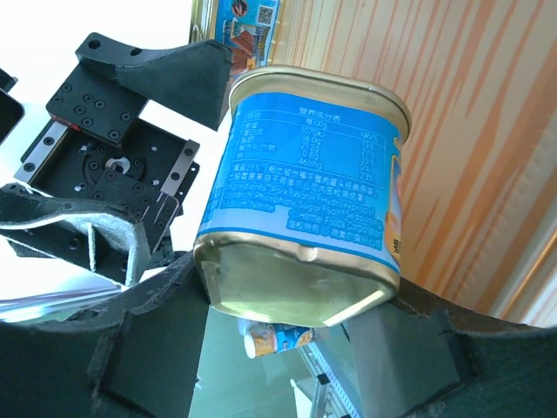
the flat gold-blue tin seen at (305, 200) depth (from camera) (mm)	90
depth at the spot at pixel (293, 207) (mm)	89
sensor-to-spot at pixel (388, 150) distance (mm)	101
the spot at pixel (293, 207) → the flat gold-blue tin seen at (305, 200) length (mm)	4
